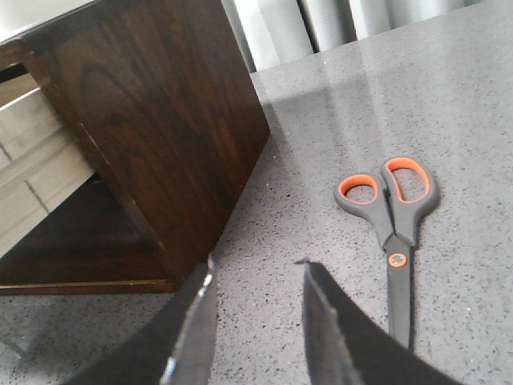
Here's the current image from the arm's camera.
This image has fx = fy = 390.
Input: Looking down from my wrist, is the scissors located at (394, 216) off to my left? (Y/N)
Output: N.
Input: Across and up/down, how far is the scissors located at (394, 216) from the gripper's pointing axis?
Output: Right by 10.0 cm; down by 5.1 cm.
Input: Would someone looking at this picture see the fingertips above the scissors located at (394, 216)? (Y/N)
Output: N.
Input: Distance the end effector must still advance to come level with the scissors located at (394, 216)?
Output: 16.0 cm.
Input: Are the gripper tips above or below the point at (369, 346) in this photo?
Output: Above.
